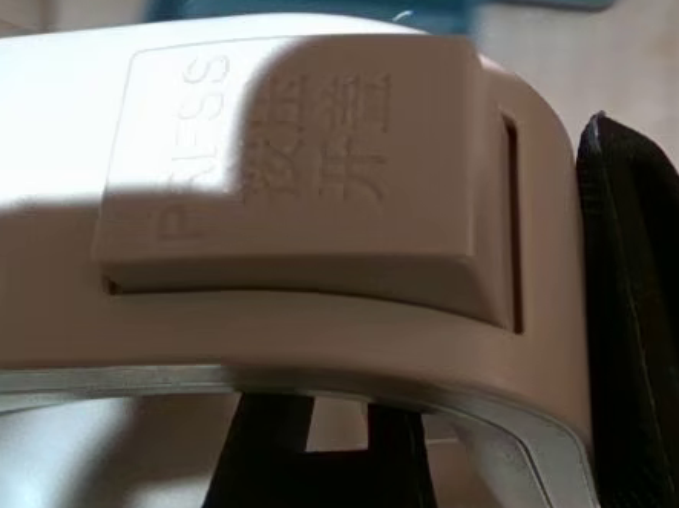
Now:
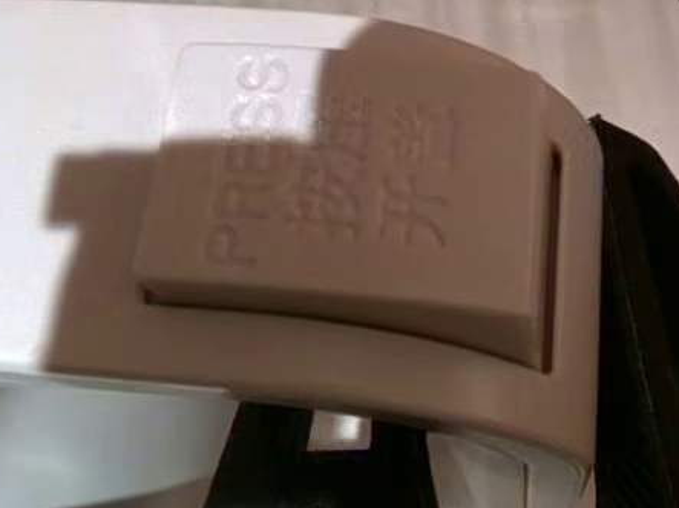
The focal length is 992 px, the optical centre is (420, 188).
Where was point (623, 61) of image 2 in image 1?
out of view
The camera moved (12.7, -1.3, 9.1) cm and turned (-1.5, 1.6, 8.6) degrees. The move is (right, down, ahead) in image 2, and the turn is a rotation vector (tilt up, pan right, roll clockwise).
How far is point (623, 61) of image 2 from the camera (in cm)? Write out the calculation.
In image 1: out of view, so can't triangulate
Estimated depth: about 27.9 cm
